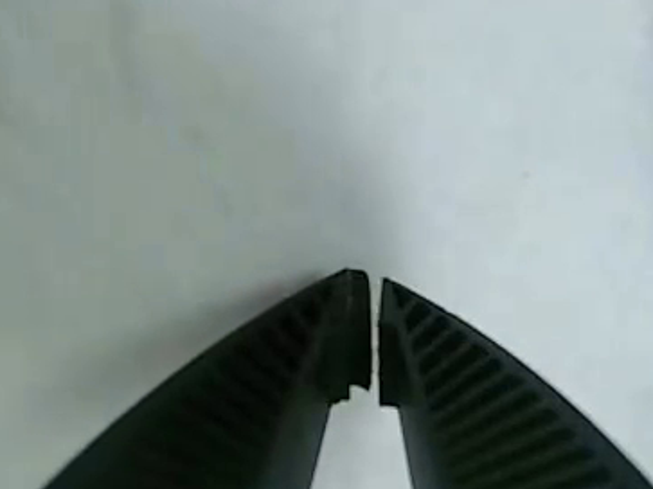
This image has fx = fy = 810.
> Which is farther out, the spot at pixel column 40, row 58 or the spot at pixel column 551, row 412?
The spot at pixel column 40, row 58 sits farther back.
> From the camera, how far is the spot at pixel column 650, row 227? No need to be exact.
The spot at pixel column 650, row 227 sits about 12 cm away.
> Camera-to-spot at pixel column 155, row 2 range? No need to be exact.
Somewhere near 12 cm.
> Any idea how far the spot at pixel column 198, row 346 is from the spot at pixel column 515, row 421? No need to be exact.
I get 5 cm.
